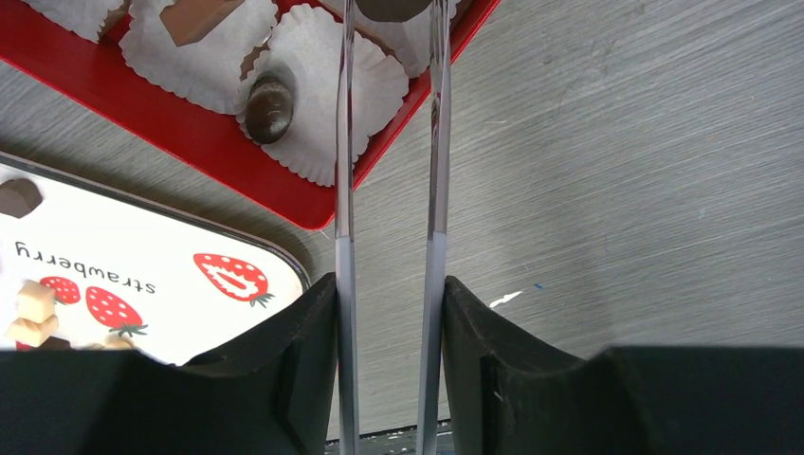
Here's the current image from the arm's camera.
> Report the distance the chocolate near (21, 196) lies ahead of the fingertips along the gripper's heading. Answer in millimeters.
110 millimeters
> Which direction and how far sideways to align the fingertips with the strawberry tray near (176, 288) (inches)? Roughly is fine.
left: 7 inches
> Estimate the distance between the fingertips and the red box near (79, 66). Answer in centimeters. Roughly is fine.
18 centimeters
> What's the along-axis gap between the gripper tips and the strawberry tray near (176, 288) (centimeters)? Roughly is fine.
10 centimeters
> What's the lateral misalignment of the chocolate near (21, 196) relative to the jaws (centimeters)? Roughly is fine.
left: 25 centimeters
